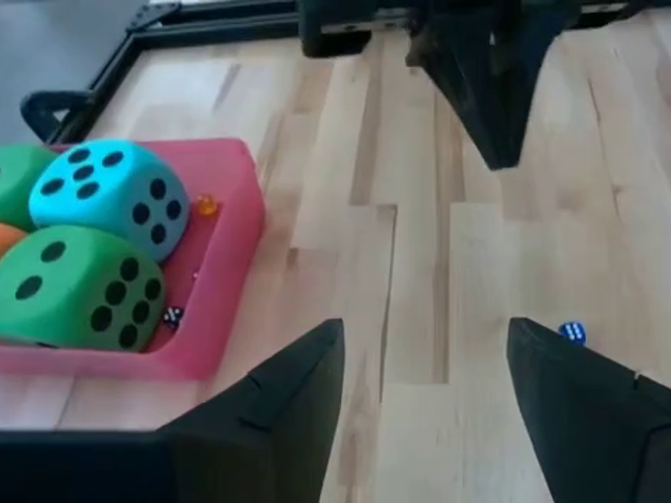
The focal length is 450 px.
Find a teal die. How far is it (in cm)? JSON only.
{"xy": [109, 187], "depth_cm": 32.4}
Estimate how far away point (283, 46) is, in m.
0.553
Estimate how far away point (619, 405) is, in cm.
6.5
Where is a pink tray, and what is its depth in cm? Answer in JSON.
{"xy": [211, 162], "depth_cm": 37.9}
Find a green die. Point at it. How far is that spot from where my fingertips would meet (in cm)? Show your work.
Where the fingertips would meet: at (430, 335), depth ≈ 11.0 cm
Green die: at (71, 292), depth ≈ 27.5 cm
Ahead = object depth − fingertip depth = 27.5 − 11.0 = 16.5 cm
Right of the fingertips ≈ -20.4 cm
Down from the fingertips ≈ 0.3 cm
Total distance = √(ahead² + right² + down²) = √(16.5² + (-20.4)² + 0.3²) = 26.2 cm
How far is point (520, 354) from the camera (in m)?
0.099
